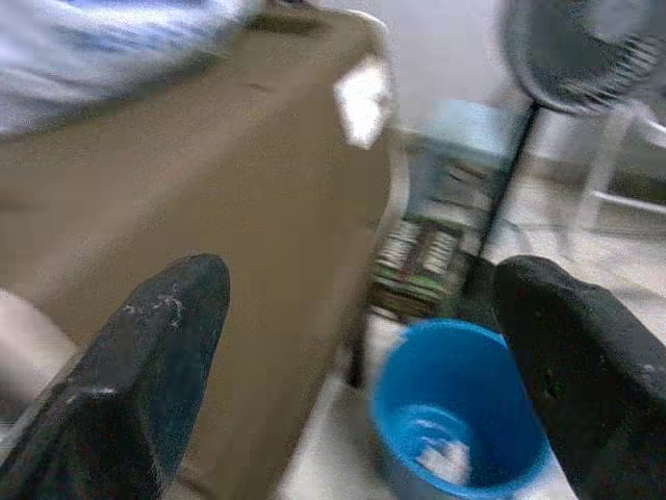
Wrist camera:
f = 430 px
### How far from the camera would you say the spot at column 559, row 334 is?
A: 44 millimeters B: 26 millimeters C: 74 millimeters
C

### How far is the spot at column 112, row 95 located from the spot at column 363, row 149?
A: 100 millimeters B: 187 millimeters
B

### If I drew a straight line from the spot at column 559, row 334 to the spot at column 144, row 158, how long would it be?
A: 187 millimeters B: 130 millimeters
A

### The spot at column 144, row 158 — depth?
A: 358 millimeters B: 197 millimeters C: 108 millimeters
B

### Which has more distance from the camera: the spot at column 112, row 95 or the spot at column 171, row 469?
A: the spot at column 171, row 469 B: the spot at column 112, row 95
B

